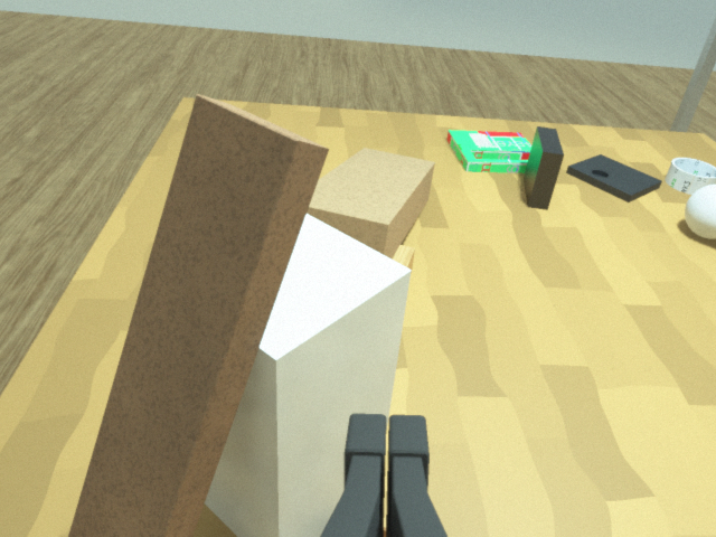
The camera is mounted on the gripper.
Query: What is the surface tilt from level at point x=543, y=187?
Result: 90 degrees
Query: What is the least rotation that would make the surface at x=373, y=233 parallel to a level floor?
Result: 79 degrees
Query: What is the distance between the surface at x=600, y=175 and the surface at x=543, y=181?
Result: 0.14 m
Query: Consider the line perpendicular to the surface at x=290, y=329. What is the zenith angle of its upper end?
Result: 0 degrees
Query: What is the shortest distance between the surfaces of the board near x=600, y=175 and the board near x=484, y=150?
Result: 0.03 m
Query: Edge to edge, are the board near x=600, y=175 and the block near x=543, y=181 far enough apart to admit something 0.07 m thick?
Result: no
